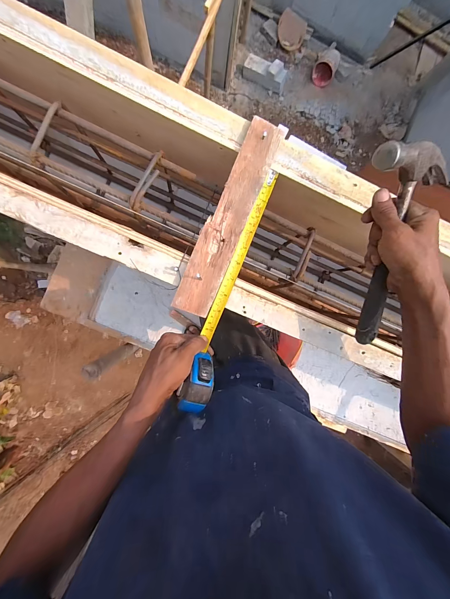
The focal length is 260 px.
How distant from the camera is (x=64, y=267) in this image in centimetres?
121.7

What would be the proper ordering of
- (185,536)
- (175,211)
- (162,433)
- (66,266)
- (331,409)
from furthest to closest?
(331,409), (66,266), (175,211), (162,433), (185,536)

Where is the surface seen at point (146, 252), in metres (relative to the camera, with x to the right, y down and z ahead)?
(-0.113, -0.068, 0.368)

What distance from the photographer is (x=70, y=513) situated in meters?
0.27

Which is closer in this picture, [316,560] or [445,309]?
[316,560]

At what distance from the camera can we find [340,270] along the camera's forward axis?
24.36 inches

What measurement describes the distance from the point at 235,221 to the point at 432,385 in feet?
1.02

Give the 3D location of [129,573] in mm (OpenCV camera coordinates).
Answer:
(-71, 204, 191)

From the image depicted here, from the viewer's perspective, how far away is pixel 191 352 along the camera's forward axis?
334 millimetres

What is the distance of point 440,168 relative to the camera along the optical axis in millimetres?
293

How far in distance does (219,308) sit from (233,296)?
1.10 inches

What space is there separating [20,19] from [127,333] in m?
1.08

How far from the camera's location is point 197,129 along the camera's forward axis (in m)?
0.37

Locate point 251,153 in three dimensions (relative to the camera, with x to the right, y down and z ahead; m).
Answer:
(0.038, -0.208, 0.365)

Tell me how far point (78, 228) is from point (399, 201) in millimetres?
408

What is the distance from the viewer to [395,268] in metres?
0.29

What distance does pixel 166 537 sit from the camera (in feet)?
0.69

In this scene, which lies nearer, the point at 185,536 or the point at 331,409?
the point at 185,536

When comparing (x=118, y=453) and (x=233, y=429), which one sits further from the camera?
(x=233, y=429)

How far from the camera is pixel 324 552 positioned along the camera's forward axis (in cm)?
17.0

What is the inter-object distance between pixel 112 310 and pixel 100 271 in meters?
0.20

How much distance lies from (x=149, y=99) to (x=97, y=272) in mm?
1034

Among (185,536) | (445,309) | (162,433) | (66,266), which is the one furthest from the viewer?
(66,266)
